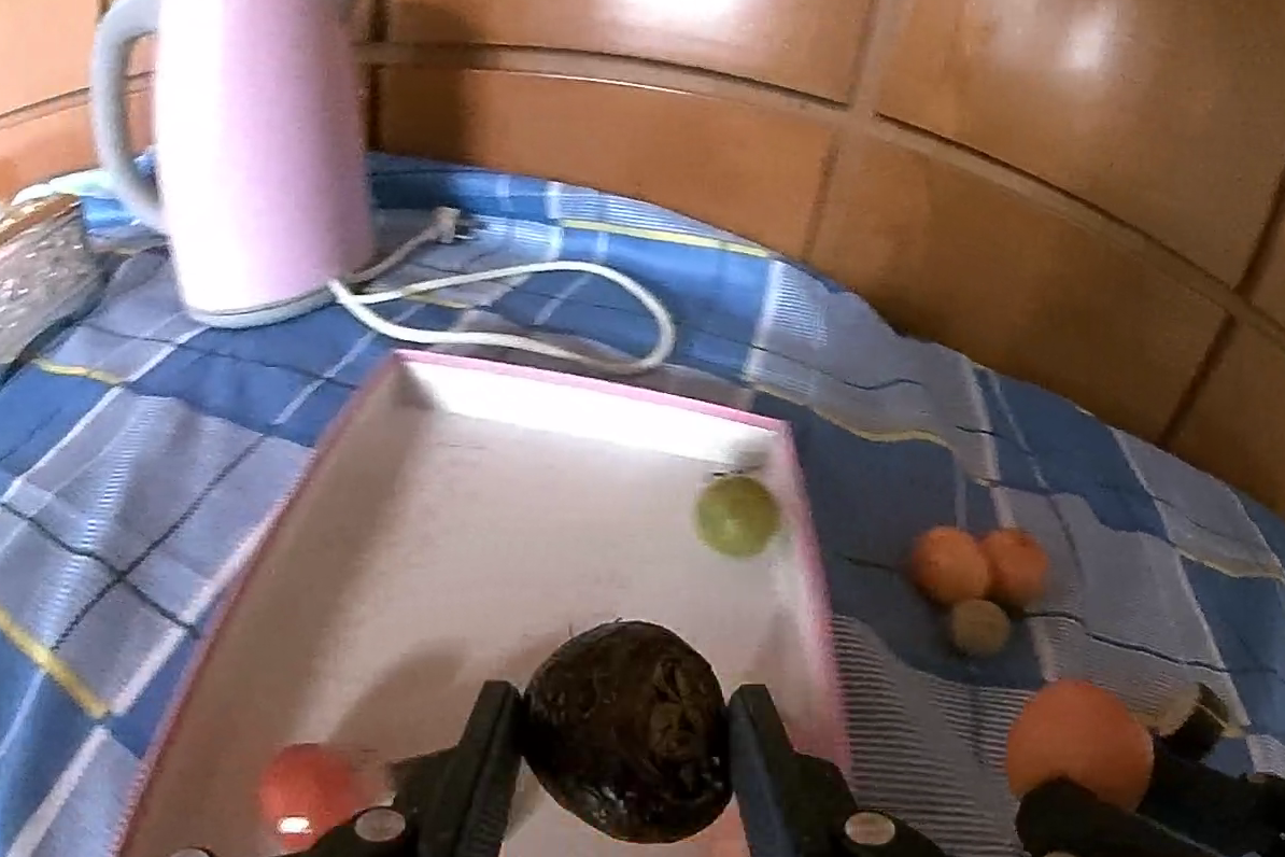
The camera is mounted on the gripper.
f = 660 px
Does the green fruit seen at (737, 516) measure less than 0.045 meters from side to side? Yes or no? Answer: yes
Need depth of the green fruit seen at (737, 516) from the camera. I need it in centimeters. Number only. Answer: 25.6
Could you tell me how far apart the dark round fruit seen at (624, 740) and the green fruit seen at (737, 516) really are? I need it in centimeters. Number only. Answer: 15.9
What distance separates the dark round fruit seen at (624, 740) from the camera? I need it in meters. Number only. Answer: 0.108
